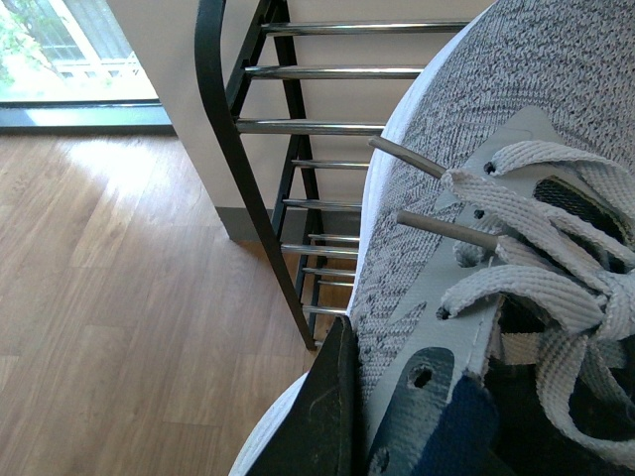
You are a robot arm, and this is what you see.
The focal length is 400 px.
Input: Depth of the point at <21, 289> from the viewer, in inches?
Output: 32.2 inches.
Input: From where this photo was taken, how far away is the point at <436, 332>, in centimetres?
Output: 7.2 centimetres.
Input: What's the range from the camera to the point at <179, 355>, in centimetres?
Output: 70.6 centimetres.
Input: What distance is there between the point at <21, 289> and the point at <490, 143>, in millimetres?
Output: 982 millimetres.
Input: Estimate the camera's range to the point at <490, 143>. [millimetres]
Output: 99 millimetres.
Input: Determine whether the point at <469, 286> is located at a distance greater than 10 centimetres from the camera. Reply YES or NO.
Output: NO.
